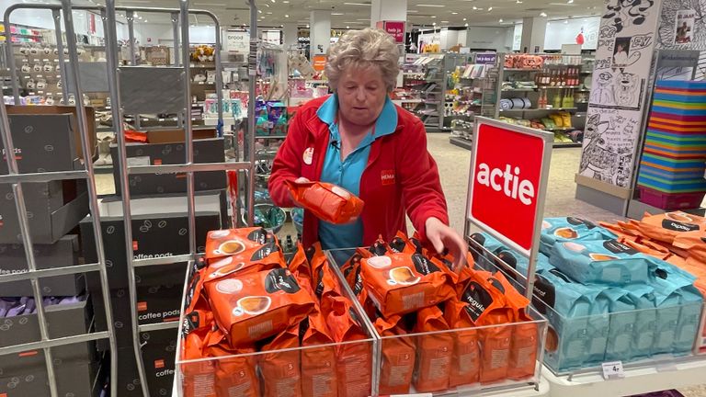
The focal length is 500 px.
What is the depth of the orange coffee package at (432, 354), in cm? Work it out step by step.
Endpoints: (434, 306), (434, 392)
True size ≈ 20.7 cm
Size in the image = 392 − 306 = 86 px
Distance from the camera = focal length × true size / size in the image = 500 × 20.7 / 86 = 120.3 cm
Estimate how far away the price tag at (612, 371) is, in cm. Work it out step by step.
Endpoints: (601, 371), (624, 371)
True size ≈ 6.6 cm
Size in the image = 624 − 601 = 23 px
Distance from the camera = focal length × true size / size in the image = 500 × 6.6 / 23 = 143.5 cm
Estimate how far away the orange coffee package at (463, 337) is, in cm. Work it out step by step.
Endpoints: (457, 298), (465, 385)
True size ≈ 21.7 cm
Size in the image = √((465 − 457)² + (385 − 298)²) = 87 px
Distance from the camera = focal length × true size / size in the image = 500 × 21.7 / 87 = 124.7 cm
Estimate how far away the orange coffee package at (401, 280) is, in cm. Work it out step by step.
Endpoints: (362, 284), (454, 284)
True size ≈ 22.1 cm
Size in the image = 454 − 362 = 92 px
Distance from the camera = focal length × true size / size in the image = 500 × 22.1 / 92 = 120.1 cm
